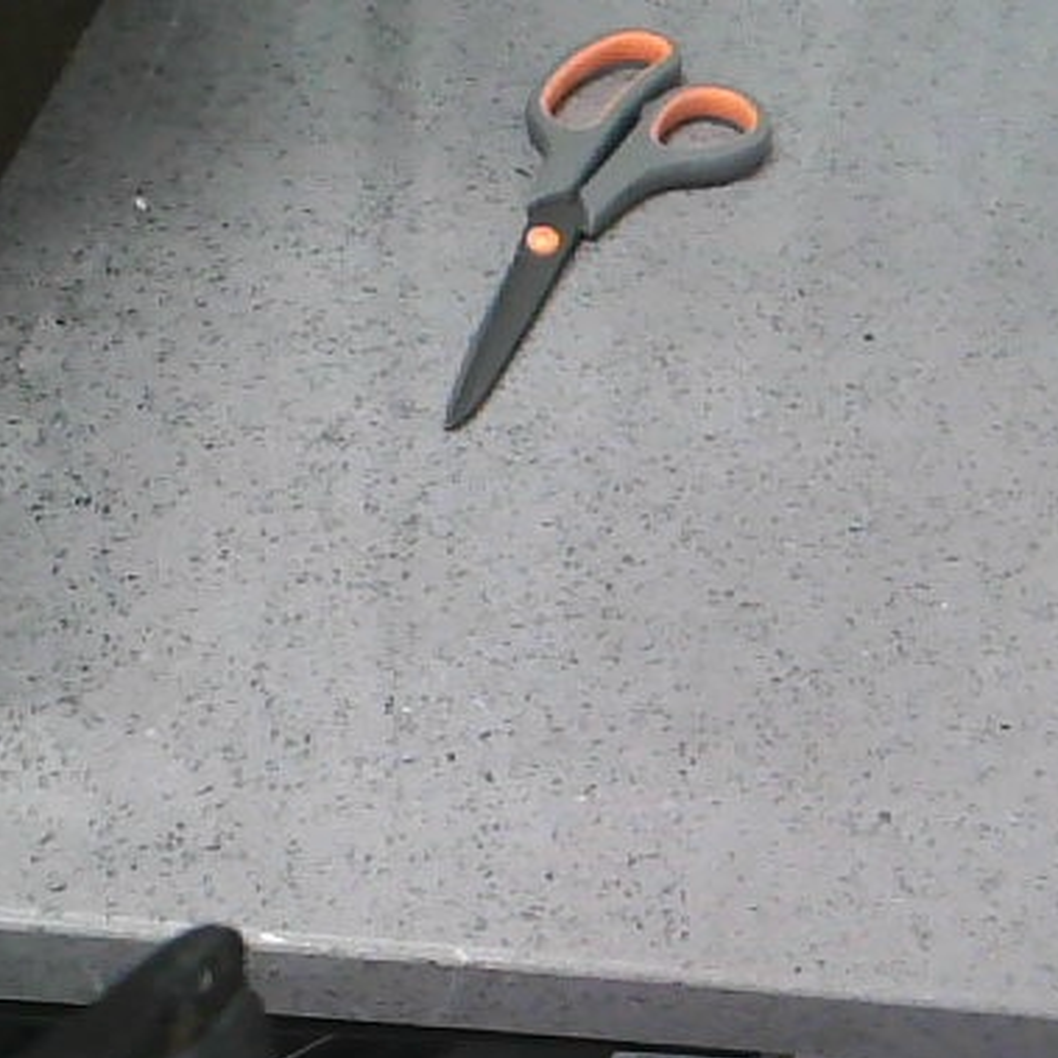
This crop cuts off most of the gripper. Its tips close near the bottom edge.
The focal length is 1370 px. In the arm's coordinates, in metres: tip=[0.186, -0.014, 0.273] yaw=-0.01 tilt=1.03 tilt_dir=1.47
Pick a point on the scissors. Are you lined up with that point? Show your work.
Scissors: pixel (618, 160)
Going straight down, the gripper lands: below the image
Gap right in the image ≈ -0.002 m
Gap up in the image ≈ 0.350 m
Image right, in the arm's axes = (cos(yaw), sin(yaw)) = (cos(-0.01), sin(-0.01)) = (1.000, -0.010)
Image up, in the arm's axes = (-sin(yaw), cos(yaw)) = (0.010, 1.000)
Move = gap right × image right + gap up × image up = -0.002 × (1.000, -0.010) + 0.350 × (0.010, 1.000) = (0.001, 0.350) m
Target = tip + move = (0.186, -0.014) + (0.001, 0.350) = (0.187, 0.336) m
Length of the move = √(0.001² + 0.350²) = 0.350 m
Lined up (within 0.02 m)? 0.350 ≥ 0.02, so no
